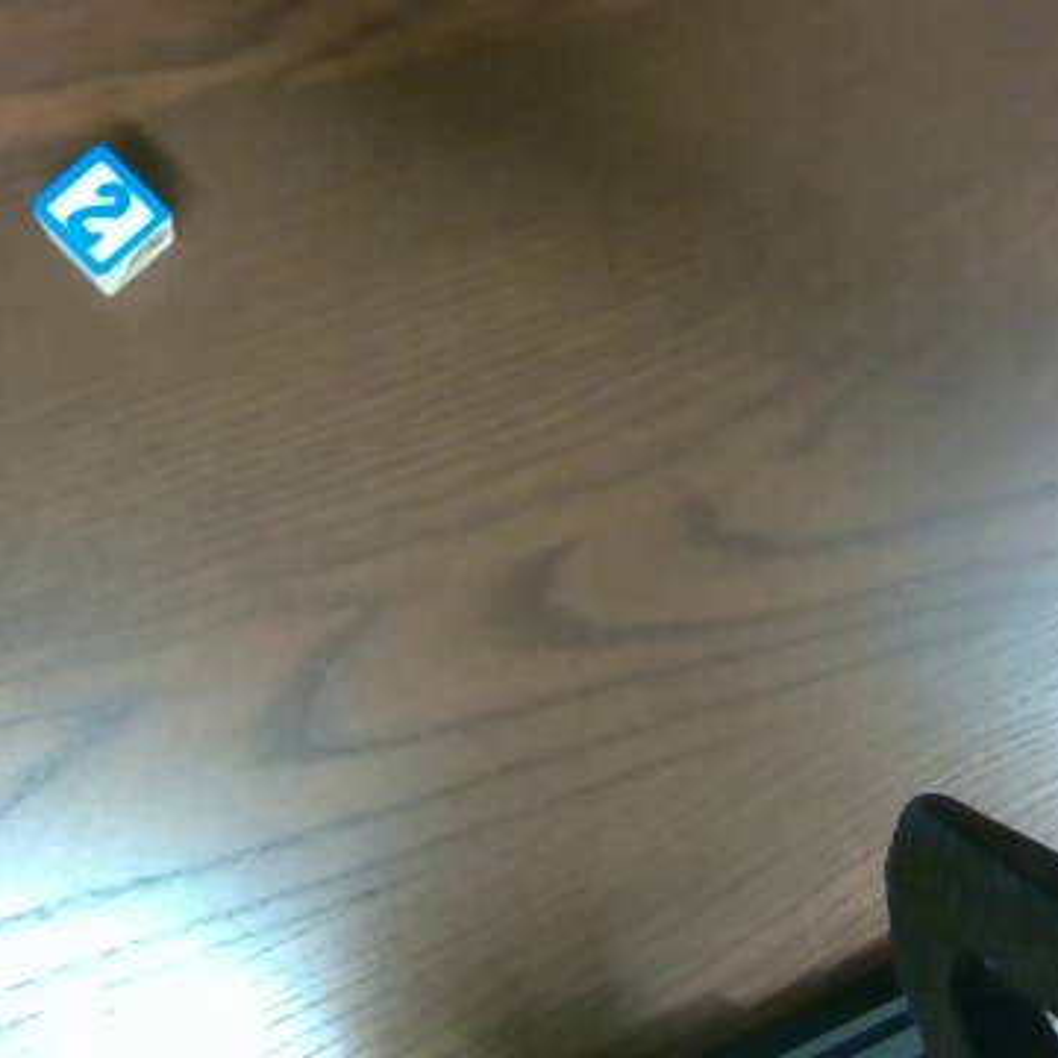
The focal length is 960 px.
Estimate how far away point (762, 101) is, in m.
0.360
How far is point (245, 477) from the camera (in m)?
0.325
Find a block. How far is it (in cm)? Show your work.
Pixel: (104, 216)
Edges: (66, 255), (142, 185)
Apparent size = sqrt((142 - 66)**2 + (255 - 185)**2) = 103 px
Actual size ~ 3.1 cm
Depth = focal length * actual size / apparent size = 960 * 3.1 / 103 = 28.9 cm
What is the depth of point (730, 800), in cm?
36.6
